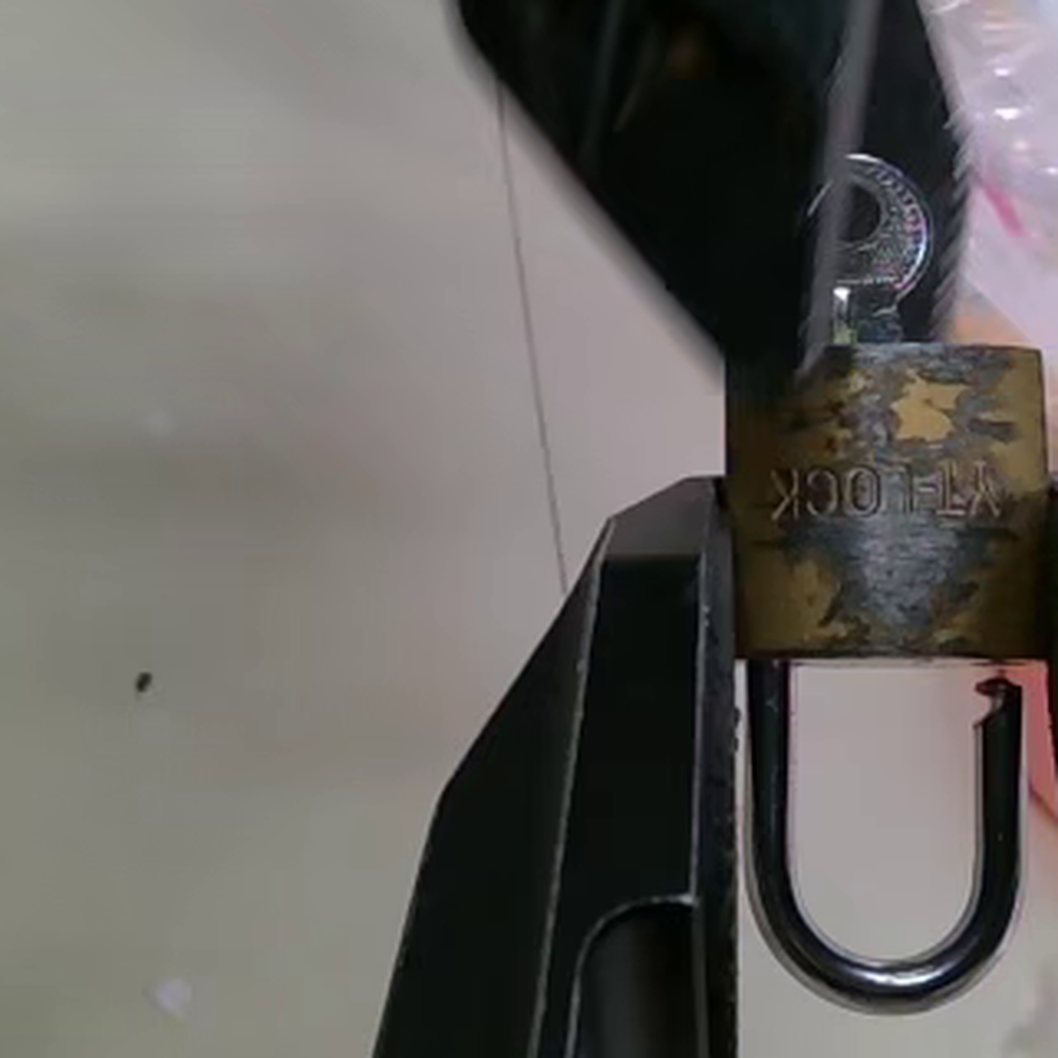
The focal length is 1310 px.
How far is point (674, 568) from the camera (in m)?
0.082
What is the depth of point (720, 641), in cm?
8.1
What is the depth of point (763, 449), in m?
0.097
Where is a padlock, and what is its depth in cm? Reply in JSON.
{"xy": [891, 512], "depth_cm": 9.5}
